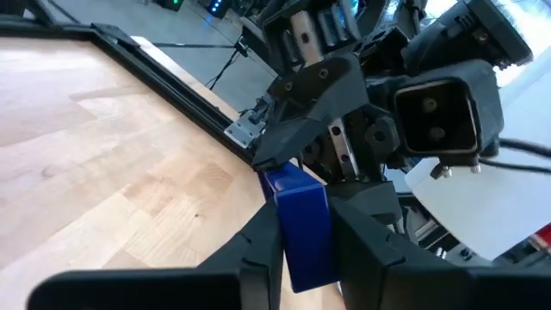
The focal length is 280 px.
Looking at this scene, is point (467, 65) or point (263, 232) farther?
point (467, 65)

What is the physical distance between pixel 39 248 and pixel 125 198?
0.088m

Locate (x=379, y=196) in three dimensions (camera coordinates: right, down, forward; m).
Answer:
(0.062, 0.024, 0.169)

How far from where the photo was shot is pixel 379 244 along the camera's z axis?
0.219ft

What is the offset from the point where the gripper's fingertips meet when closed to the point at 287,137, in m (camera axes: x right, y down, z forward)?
(-0.005, -0.029, 0.022)

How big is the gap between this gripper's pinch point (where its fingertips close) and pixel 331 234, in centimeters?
2.2

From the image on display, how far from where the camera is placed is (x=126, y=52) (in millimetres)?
491

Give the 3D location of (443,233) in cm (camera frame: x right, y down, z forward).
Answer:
(30.0, 13.7, 50.0)

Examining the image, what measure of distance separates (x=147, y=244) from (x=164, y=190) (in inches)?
3.16

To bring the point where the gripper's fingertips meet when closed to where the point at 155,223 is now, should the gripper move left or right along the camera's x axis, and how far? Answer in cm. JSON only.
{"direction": "left", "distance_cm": 13.9}

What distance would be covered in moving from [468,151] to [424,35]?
0.322 feet

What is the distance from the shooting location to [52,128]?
11.66 inches

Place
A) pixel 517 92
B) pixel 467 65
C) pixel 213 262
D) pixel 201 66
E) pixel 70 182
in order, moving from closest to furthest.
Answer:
pixel 213 262, pixel 467 65, pixel 70 182, pixel 517 92, pixel 201 66

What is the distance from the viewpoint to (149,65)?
51.9cm

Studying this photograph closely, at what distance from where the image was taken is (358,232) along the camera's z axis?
0.242ft

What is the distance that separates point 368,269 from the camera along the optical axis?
6.6cm

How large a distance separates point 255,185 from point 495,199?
32.9cm

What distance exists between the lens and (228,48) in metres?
4.597

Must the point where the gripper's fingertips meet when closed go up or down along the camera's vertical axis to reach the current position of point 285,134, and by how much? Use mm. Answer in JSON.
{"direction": "up", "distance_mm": 30}

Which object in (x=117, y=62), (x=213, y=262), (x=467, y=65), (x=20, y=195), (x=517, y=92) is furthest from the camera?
(x=117, y=62)

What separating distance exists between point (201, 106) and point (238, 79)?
132.77 inches

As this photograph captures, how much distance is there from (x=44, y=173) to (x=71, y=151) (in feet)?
0.134

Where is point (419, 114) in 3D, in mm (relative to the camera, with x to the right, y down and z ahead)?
(87, -27, 171)

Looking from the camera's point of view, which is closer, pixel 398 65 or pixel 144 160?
pixel 398 65

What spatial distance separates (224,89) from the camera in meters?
3.133

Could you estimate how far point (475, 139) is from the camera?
0.155 metres

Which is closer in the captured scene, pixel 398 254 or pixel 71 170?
pixel 398 254
